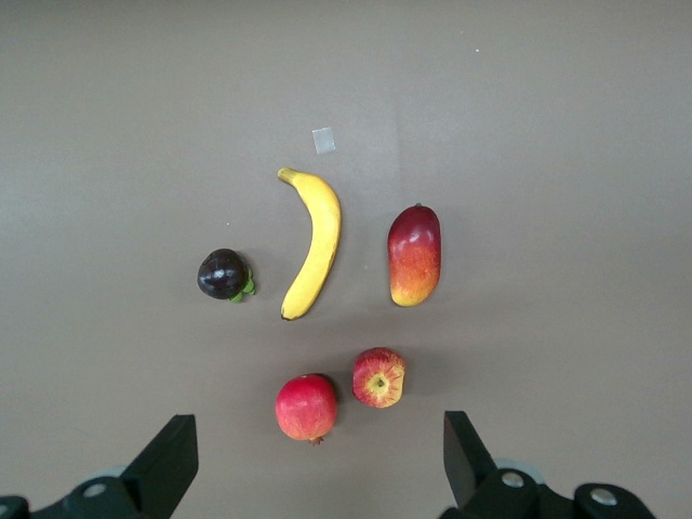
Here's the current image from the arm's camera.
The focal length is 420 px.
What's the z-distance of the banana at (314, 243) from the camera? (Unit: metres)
0.509 m or so.
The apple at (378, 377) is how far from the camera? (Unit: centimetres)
Roughly 49.4 cm from the viewpoint.
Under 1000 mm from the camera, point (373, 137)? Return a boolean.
True
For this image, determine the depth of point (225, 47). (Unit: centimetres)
Estimated at 51.6 cm.
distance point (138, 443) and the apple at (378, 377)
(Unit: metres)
Estimated: 0.364 m.
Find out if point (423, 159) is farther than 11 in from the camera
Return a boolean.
True
